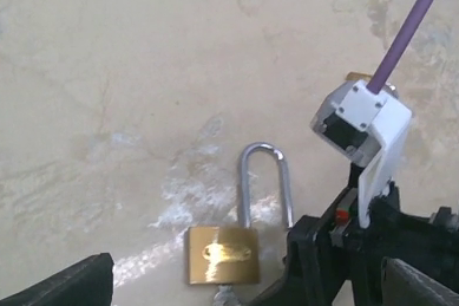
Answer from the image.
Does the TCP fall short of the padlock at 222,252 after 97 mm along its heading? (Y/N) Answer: Y.
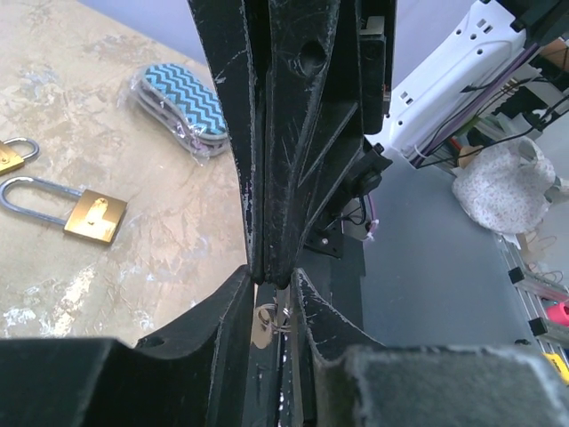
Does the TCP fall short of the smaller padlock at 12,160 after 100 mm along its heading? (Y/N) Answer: Y.
